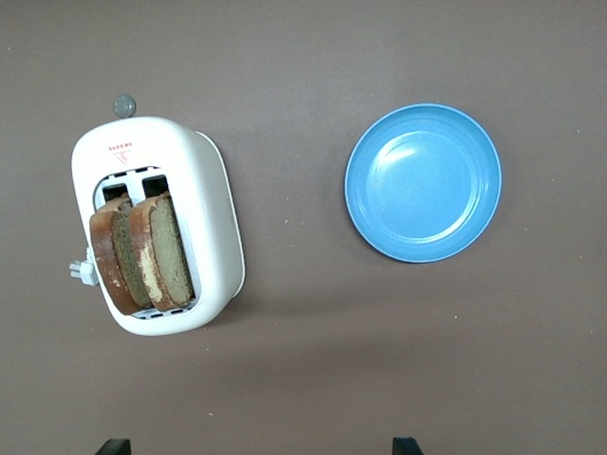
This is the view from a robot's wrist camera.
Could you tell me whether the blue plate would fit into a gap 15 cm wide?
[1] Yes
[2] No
2
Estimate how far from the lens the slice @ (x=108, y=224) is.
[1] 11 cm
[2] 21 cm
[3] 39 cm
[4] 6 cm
3
